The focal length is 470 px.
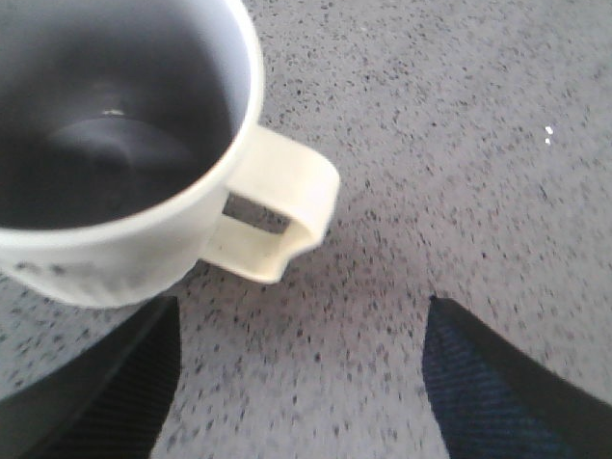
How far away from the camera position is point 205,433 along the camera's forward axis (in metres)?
0.17

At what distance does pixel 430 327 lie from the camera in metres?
0.11

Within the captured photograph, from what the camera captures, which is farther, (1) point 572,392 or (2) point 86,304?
(2) point 86,304

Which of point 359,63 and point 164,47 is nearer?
point 164,47

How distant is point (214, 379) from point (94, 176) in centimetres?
9.0

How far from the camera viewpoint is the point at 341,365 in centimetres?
18.5

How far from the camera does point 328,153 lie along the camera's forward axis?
8.43 inches

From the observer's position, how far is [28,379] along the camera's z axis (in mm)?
158

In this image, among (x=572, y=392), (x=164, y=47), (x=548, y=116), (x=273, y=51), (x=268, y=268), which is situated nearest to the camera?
(x=572, y=392)

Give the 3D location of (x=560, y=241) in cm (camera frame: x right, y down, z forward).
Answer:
(12.3, 0.6, 23.3)

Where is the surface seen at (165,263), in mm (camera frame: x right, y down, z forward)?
(-38, 9, 127)

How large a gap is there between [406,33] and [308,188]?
173mm

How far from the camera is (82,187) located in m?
0.18

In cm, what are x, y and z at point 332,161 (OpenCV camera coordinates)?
(1.2, -3.1, 21.3)

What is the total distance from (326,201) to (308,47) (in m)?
0.14

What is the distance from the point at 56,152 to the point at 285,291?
0.10 meters

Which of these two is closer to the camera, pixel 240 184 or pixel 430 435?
pixel 240 184

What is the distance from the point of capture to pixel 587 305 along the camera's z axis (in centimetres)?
22.5

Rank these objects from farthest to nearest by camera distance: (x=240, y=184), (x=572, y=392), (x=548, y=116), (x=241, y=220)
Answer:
(x=548, y=116) > (x=241, y=220) > (x=240, y=184) > (x=572, y=392)

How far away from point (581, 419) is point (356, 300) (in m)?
0.13

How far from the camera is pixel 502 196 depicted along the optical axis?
0.23 meters

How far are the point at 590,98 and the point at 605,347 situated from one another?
13.8 cm

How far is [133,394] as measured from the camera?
0.09 metres
